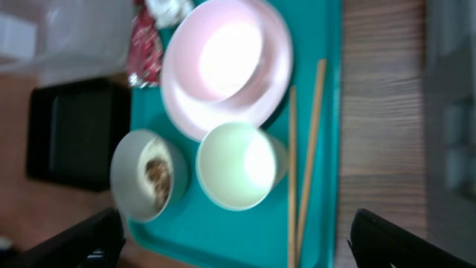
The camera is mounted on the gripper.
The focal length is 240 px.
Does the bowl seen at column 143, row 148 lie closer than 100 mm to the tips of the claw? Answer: no
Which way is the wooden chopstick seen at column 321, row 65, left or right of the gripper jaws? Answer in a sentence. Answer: For alignment with the wooden chopstick seen at column 321, row 65, the direction of travel is right.
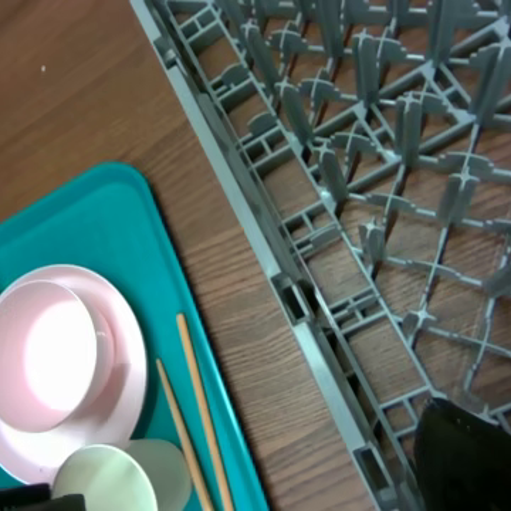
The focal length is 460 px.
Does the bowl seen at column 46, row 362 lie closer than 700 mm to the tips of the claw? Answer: yes
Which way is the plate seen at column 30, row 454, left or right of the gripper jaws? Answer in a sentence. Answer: For alignment with the plate seen at column 30, row 454, the direction of travel is left.
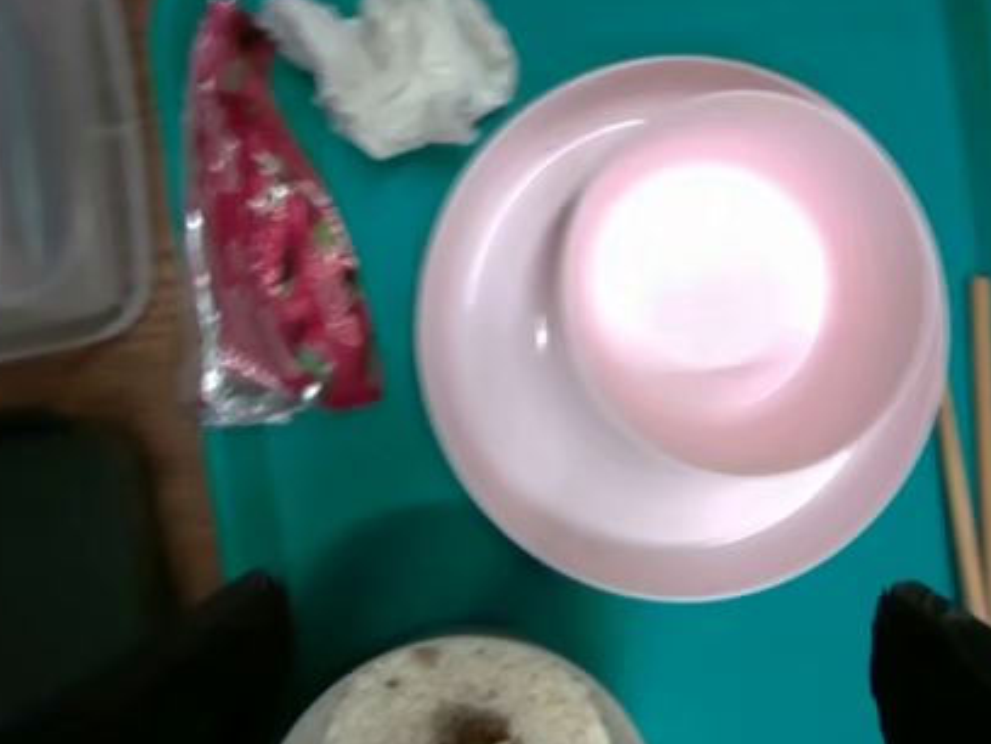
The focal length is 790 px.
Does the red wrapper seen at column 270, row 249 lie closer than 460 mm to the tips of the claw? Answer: yes
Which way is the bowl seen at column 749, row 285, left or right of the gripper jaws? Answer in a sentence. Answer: For alignment with the bowl seen at column 749, row 285, the direction of travel is right.
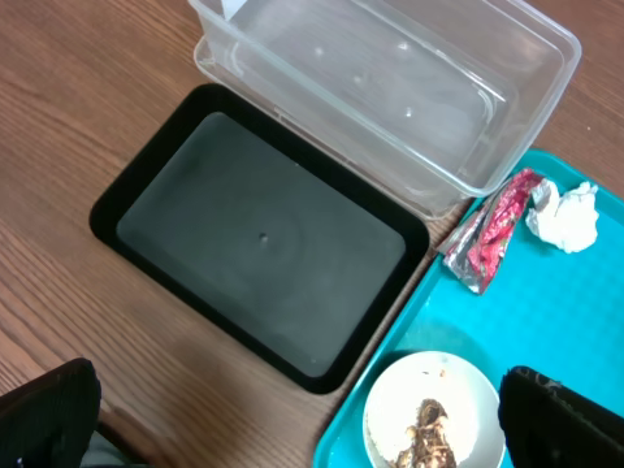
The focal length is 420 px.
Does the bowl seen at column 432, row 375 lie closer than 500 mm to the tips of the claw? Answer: yes
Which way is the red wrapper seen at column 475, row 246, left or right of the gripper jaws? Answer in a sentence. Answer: For alignment with the red wrapper seen at column 475, row 246, the direction of travel is right.
